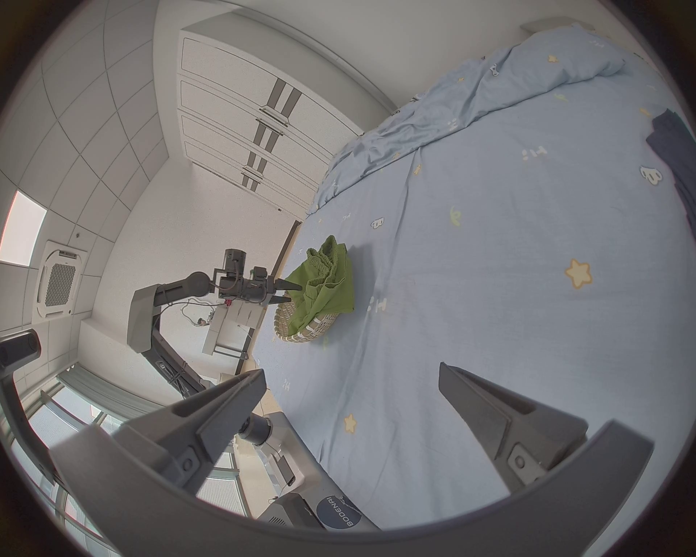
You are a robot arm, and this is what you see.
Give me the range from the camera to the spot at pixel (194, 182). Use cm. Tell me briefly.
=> The estimated depth of the spot at pixel (194, 182) from the camera is 247.6 centimetres.
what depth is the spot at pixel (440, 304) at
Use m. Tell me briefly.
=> The estimated depth of the spot at pixel (440, 304) from the camera is 0.276 metres.
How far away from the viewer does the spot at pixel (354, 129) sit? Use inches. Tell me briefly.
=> The estimated depth of the spot at pixel (354, 129) from the camera is 40.4 inches.
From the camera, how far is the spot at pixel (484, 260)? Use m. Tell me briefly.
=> The spot at pixel (484, 260) is at a depth of 0.242 metres.
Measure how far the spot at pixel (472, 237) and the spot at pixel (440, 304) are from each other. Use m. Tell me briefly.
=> The distance from the spot at pixel (472, 237) to the spot at pixel (440, 304) is 0.124 metres.
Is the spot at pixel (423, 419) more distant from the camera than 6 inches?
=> yes
